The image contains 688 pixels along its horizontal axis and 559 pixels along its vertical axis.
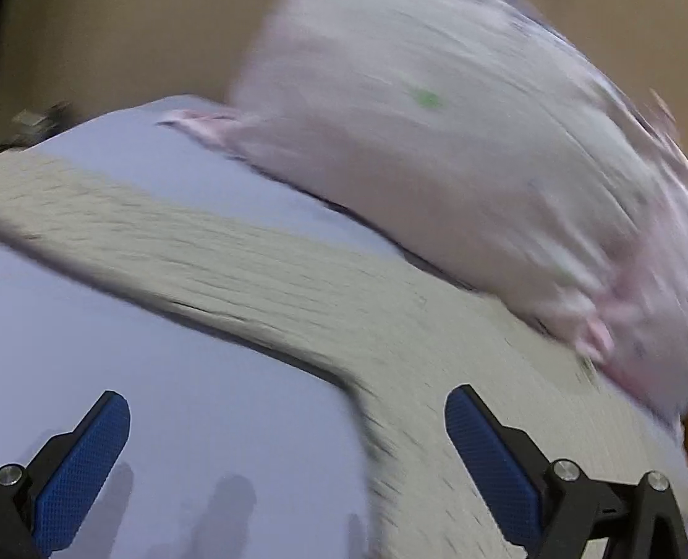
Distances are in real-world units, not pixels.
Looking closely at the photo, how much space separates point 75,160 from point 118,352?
0.180 m

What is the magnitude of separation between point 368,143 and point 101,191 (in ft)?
0.707

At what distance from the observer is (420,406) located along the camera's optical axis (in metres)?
0.217

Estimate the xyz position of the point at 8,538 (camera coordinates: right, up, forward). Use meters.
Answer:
(-0.055, -0.045, 0.034)

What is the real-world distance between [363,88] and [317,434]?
26.9cm

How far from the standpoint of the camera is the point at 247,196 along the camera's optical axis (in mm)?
304

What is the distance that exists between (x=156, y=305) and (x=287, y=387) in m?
0.081

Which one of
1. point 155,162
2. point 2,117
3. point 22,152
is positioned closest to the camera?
point 22,152

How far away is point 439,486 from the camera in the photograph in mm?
179

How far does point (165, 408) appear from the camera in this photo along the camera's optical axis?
0.478ft

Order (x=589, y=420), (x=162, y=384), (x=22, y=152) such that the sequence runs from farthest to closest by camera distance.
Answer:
(x=589, y=420)
(x=22, y=152)
(x=162, y=384)

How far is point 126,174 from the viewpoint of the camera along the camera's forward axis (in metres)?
0.248

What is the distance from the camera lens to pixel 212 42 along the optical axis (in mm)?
433

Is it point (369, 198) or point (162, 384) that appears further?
point (369, 198)

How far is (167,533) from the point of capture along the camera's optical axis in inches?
4.17

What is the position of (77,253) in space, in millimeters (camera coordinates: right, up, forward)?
(-142, 16, 170)

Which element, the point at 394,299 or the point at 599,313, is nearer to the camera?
the point at 394,299

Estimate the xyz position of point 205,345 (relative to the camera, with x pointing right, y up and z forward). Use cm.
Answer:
(-6.9, -3.4, 18.2)

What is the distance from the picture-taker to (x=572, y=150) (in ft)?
1.022

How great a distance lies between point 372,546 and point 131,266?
0.187 meters

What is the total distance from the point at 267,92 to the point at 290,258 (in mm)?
170

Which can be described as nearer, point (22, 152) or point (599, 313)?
point (22, 152)

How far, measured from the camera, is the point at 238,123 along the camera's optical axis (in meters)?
0.338
